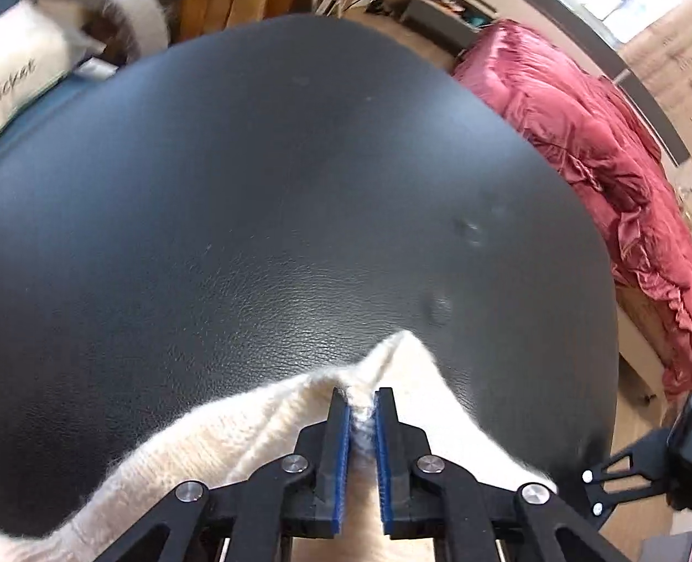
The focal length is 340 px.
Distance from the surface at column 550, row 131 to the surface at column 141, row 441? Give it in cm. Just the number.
83.3
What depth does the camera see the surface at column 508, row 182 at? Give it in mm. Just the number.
311
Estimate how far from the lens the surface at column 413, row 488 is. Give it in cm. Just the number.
6.9
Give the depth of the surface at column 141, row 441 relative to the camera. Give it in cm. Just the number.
11.6
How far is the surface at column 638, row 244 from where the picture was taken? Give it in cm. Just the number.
64.9
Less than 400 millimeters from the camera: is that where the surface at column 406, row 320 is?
Yes
